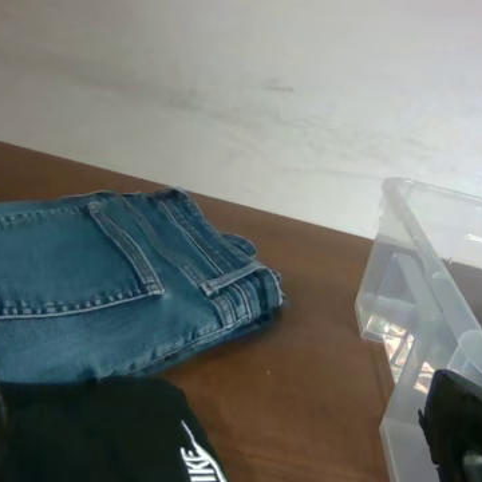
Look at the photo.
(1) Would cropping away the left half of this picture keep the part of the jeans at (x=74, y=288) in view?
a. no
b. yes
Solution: a
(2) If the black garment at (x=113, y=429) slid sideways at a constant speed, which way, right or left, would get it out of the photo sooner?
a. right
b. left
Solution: b
